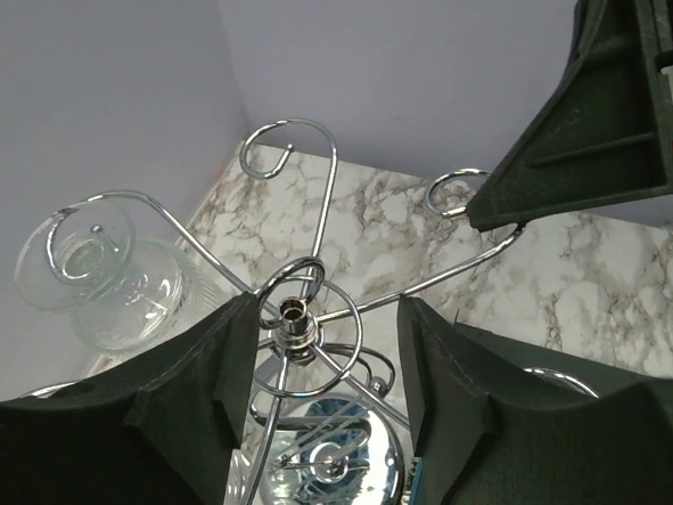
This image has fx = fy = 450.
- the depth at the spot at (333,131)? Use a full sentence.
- The depth of the spot at (333,131) is 28.3 inches.
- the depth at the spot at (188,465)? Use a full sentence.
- The depth of the spot at (188,465) is 3.3 inches.
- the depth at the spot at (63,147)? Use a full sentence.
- The depth of the spot at (63,147) is 17.2 inches.
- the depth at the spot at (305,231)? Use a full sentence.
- The depth of the spot at (305,231) is 25.0 inches.
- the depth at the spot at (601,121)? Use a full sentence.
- The depth of the spot at (601,121) is 7.1 inches.
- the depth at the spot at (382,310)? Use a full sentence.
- The depth of the spot at (382,310) is 21.9 inches.
